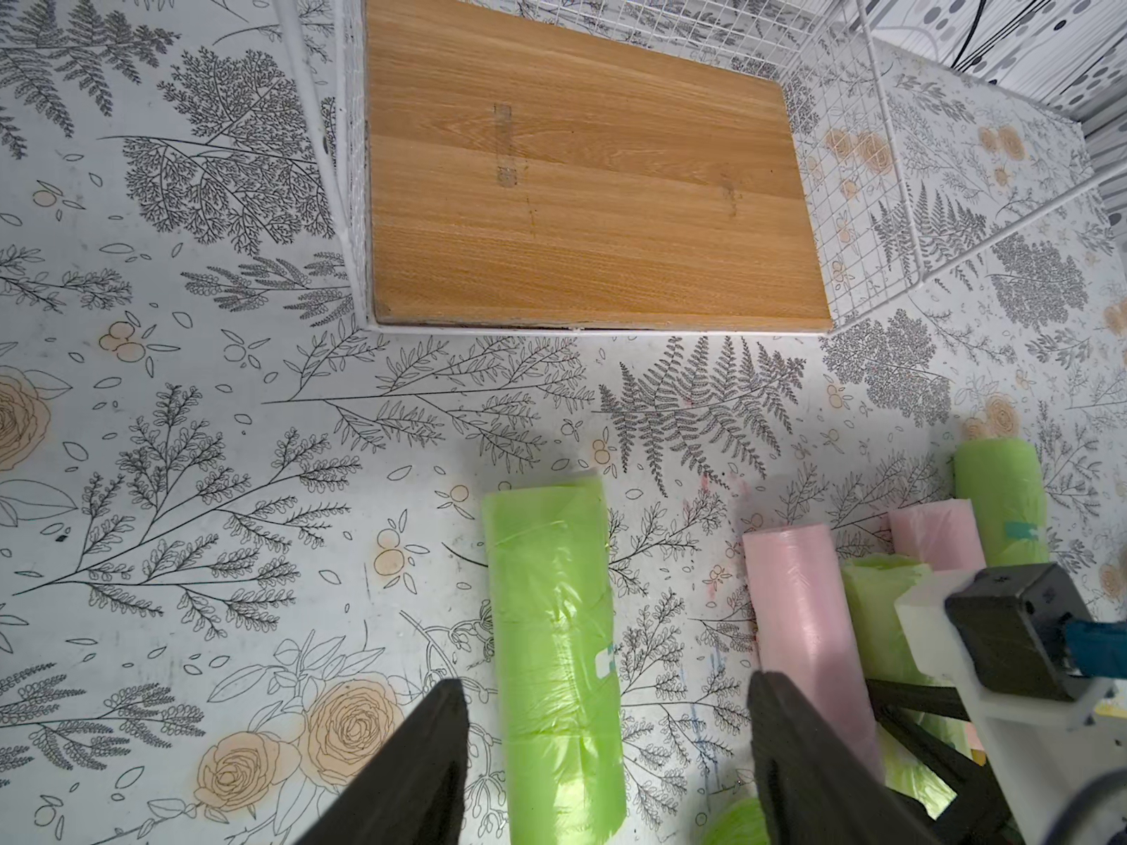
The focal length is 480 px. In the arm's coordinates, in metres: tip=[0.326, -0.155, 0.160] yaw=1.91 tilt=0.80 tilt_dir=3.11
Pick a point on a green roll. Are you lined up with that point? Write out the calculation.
Green roll: at (546, 526)
Going straight down, the gripper lands at: (510, 625)
Error right in the image ≈ 0.012 m
Error up in the image ≈ 0.037 m
Image right, in the arm's axes = (cos(yaw), sin(yaw)) = (cos(1.91), sin(1.91)) = (-0.333, 0.943)
Image up, in the arm's axes = (-sin(yaw), cos(yaw)) = (-0.943, -0.333)
Move = error right × image right + error up × image up = 0.012 × (-0.333, 0.943) + 0.037 × (-0.943, -0.333) = (-0.039, -0.001) m
New position = tip + move = (0.326, -0.155) + (-0.039, -0.001) = (0.287, -0.156) m
Distance to move = √((-0.039)² + (-0.001)²) = 0.039 m
Lined up (within 0.02 m)? 0.039 ≥ 0.02, so no
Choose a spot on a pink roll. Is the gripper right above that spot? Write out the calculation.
Pink roll: at (936, 535)
Going straight down, the gripper lands at: (510, 625)
Error right in the image ≈ 0.260 m
Error up in the image ≈ 0.039 m
Image right, in the arm's axes = (cos(yaw), sin(yaw)) = (cos(1.91), sin(1.91)) = (-0.333, 0.943)
Image up, in the arm's axes = (-sin(yaw), cos(yaw)) = (-0.943, -0.333)
Move = error right × image right + error up × image up = 0.260 × (-0.333, 0.943) + 0.039 × (-0.943, -0.333) = (-0.123, 0.232) m
New position = tip + move = (0.326, -0.155) + (-0.123, 0.232) = (0.203, 0.077) m
Distance to move = √((-0.123)² + 0.232²) = 0.263 m
Lined up (within 0.02 m)? 0.263 ≥ 0.02, so no
